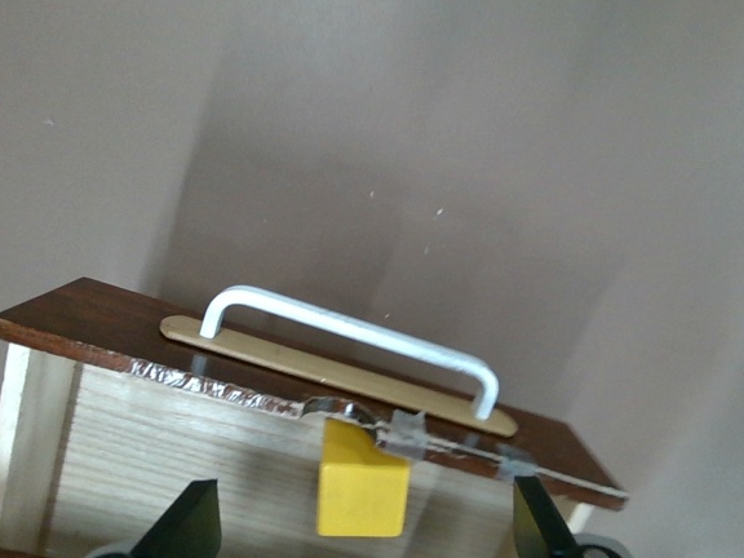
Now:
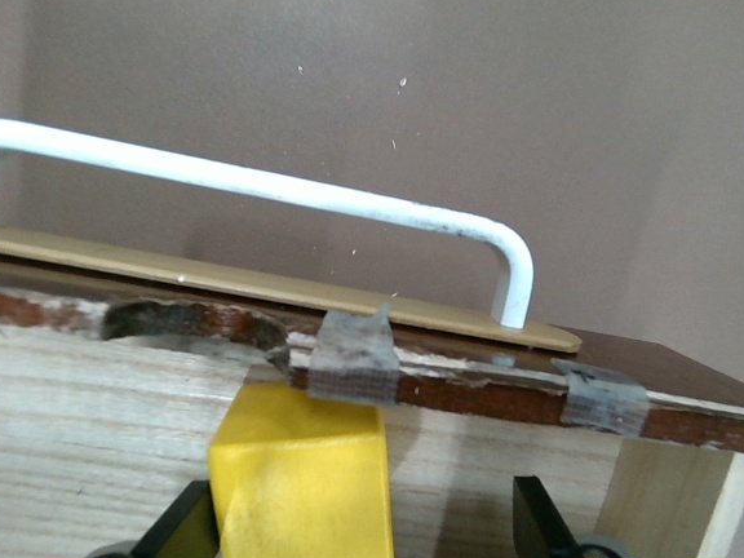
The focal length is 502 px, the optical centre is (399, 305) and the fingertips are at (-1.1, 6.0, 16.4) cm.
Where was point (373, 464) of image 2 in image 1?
[402, 480]
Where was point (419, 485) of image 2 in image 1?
[416, 484]
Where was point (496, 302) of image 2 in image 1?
[474, 404]
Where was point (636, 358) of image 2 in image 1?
[545, 440]
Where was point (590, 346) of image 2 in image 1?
[524, 428]
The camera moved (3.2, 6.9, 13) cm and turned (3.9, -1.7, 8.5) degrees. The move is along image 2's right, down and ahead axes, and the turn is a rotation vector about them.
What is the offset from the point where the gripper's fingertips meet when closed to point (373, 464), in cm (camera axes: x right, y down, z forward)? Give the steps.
In image 1: (402, 480)
Lens distortion: small
With the camera's turn undone = (402, 480) rotated by (-3.9, 1.7, -8.5) degrees = (446, 516)
Disparity in x = 446 - 373 = 73 px
Pixels from centre = 446 - 399 = 47 px
Depth = (focal length · move right - pixels from centre · move ahead) / disparity = (502 · 3.2 - 47 · 13) / 73 = (1606.4 - 611) / 73 = 995.4 / 73 = 13.6 cm
Right of the camera = (x - centre x) · depth / focal length = (373 - 399) · 13.6 / 502 = -0.7 cm
Down from the camera = (y - centre y) · depth / focal length = (464 - 305) · 13.6 / 502 = 4.3 cm
From the fingertips = (right, down, depth) - fingertips = (-0.7, 4.3, 13.6) - (-1.1, 6.0, 16.4) = (0.4, -1.7, -2.8) cm
Is that point where the fingertips would close? no
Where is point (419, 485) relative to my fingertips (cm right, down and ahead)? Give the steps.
In image 1: (416, 484)
Lens distortion: small
With the camera's turn undone = (416, 484) rotated by (-3.9, 1.7, -8.5) degrees = (461, 518)
Disparity in x = 461 - 419 = 42 px
Pixels from centre = 461 - 399 = 62 px
Depth = (focal length · move right - pixels from centre · move ahead) / disparity = (502 · 3.2 - 62 · 13) / 42 = (1606.4 - 806) / 42 = 800.4 / 42 = 19.1 cm
Right of the camera = (x - centre x) · depth / focal length = (419 - 399) · 19.1 / 502 = 0.8 cm
Down from the camera = (y - centre y) · depth / focal length = (485 - 305) · 19.1 / 502 = 6.8 cm
From the fingertips = (right, down, depth) - fingertips = (0.8, 6.8, 19.1) - (-1.1, 6.0, 16.4) = (1.9, 0.8, 2.7) cm
Is that point where the fingertips would close? no
